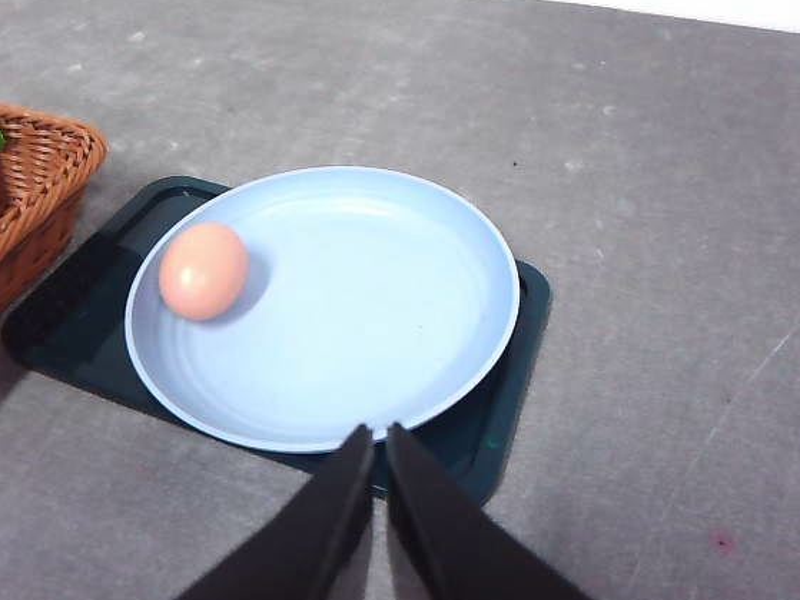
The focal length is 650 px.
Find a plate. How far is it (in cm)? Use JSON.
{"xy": [372, 314], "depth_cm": 34.8}
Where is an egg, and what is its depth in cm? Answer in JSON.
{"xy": [203, 261], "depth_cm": 32.9}
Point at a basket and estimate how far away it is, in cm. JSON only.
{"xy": [0, 271], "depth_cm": 33.2}
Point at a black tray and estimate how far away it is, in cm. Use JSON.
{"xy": [65, 332], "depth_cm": 34.5}
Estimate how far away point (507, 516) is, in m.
0.28
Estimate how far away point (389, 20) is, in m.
0.62
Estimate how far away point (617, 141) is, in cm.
47.6
